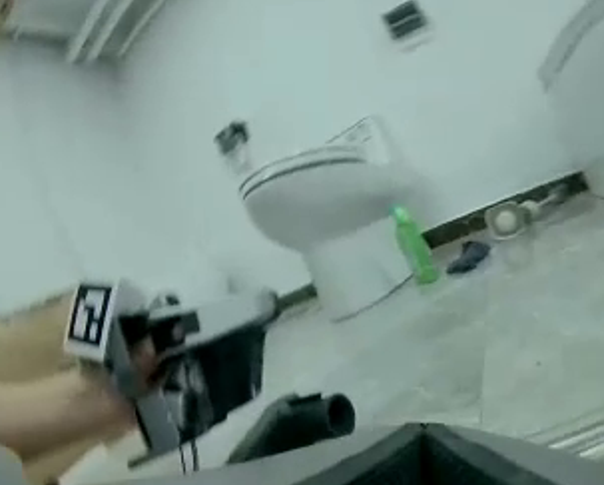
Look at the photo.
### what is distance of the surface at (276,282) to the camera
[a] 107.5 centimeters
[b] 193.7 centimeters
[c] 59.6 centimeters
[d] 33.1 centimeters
b

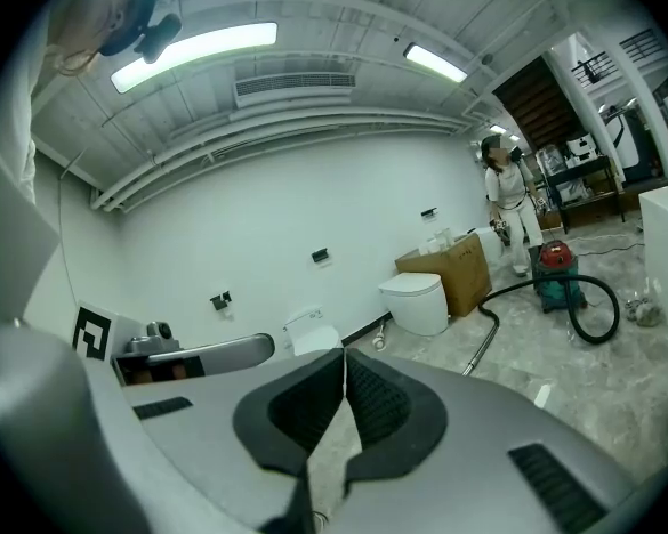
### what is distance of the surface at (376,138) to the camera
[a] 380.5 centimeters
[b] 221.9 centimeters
b

